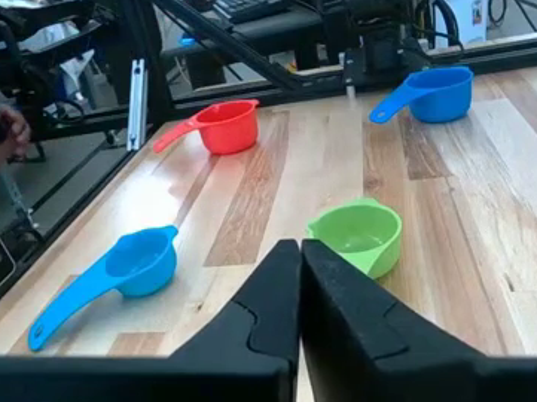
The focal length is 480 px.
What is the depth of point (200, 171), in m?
0.587
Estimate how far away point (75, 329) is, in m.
0.375
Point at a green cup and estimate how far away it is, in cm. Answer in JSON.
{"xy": [359, 228], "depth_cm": 38.1}
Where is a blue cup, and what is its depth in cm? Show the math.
Position in the image: (435, 91)
Edge pixels: (388, 95), (470, 95)
Size in the image = 470 - 388 = 82 px
Physical size ≈ 9.7 cm
Depth = focal length · physical size / size in the image = 480 · 9.7 / 82 = 56.8 cm
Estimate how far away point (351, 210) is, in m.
0.380
